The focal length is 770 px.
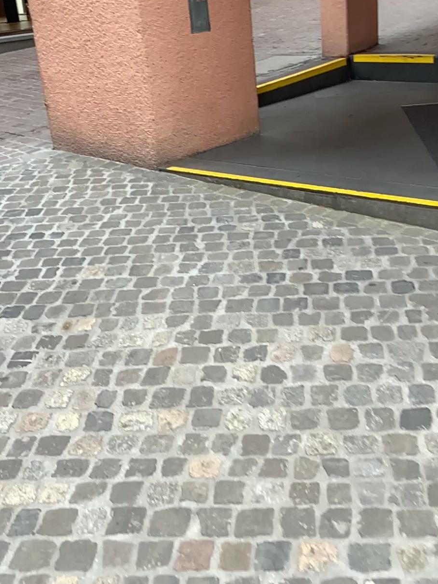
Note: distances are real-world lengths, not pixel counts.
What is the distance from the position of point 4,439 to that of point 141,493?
0.54 meters

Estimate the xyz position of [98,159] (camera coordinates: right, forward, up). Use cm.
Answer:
(-74, 470, 81)

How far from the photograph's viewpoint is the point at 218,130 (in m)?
4.74

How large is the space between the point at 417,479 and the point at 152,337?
1147 mm

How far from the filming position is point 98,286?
3236mm

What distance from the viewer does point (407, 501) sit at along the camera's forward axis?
6.59 ft

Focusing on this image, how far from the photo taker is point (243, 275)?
319 centimetres

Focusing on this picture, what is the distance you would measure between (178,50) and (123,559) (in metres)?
3.16

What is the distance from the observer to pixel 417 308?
2.81 meters

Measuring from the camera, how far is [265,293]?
3040 mm

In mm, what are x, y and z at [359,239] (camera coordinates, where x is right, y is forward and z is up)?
(615, 3346, 229)

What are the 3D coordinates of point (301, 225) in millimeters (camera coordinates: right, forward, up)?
(382, 3538, 309)

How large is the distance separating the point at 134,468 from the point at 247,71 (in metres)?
3.22

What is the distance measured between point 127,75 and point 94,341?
2.02 meters

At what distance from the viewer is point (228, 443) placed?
2289 mm

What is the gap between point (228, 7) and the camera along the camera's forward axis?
453cm

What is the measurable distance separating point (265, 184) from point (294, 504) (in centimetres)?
222

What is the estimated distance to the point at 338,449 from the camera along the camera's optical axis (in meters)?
2.21
